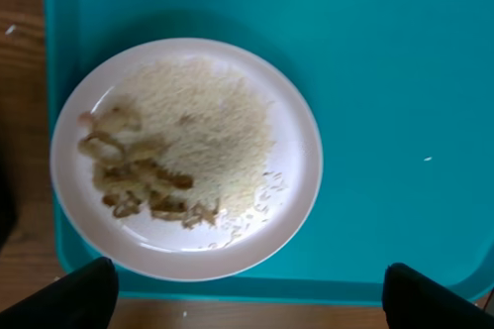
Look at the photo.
**Which way should you move, and how far in each direction, so you point directly at the teal plastic tray @ [423, 62]?**
126 mm to the right and 34 mm up, roughly.

**Does the round white plate @ [167, 253] appear on the right-hand side relative to the gripper?**
No

**How far in the gripper's pointing direction does the teal plastic tray @ [423, 62] lie beyond the fingertips?**
Estimated 171 mm.

**What's the approach distance from the fingertips to the round white plate @ [167, 253]?**
134 mm more.

